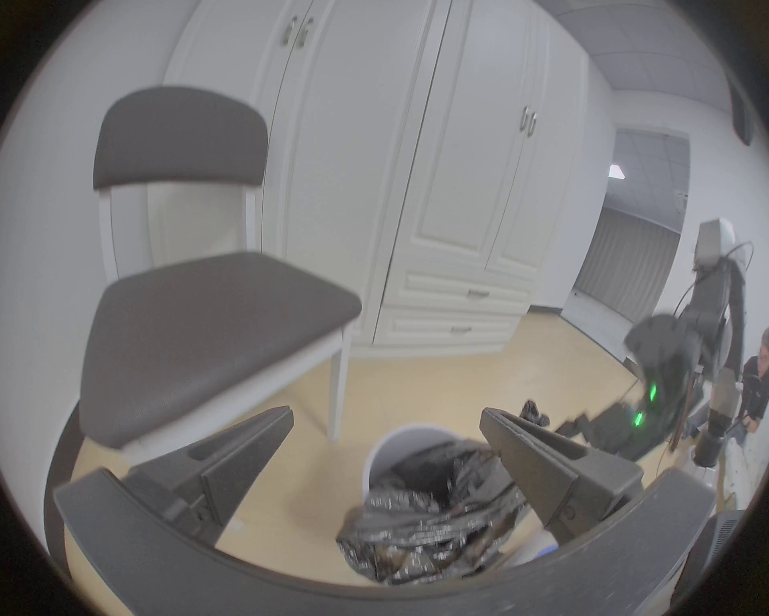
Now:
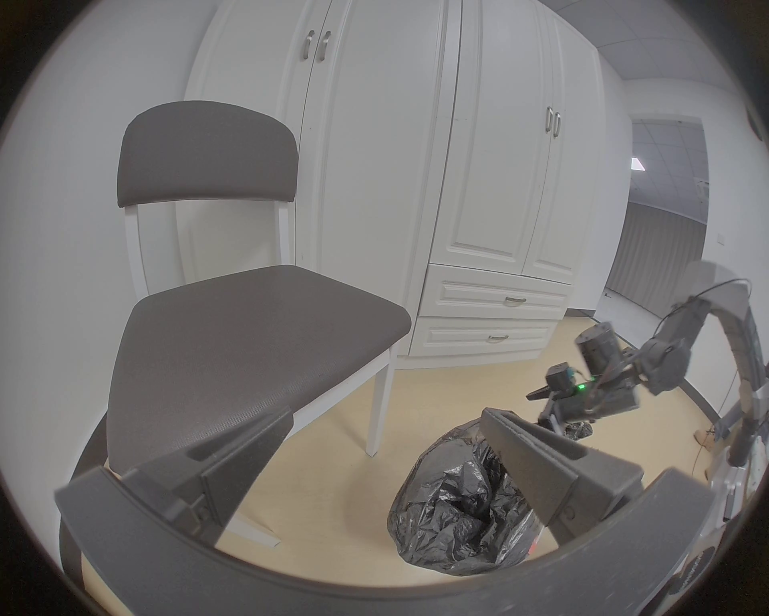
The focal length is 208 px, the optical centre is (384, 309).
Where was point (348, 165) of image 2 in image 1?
[317, 154]
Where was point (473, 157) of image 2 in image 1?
[442, 152]
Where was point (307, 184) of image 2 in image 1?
[275, 170]
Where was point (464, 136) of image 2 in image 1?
[435, 131]
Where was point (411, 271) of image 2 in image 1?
[375, 260]
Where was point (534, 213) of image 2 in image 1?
[501, 211]
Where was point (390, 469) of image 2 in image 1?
[351, 454]
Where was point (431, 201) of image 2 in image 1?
[397, 193]
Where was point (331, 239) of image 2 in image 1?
[297, 226]
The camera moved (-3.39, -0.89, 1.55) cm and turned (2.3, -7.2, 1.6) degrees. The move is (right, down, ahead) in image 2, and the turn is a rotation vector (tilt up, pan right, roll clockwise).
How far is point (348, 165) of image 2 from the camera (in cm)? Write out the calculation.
In image 1: (317, 154)
Lens distortion: too large to triangulate
Estimated depth ≈ 47.1 cm
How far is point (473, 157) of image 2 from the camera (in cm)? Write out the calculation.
In image 1: (442, 152)
Lens distortion: too large to triangulate
Estimated depth ≈ 49.8 cm
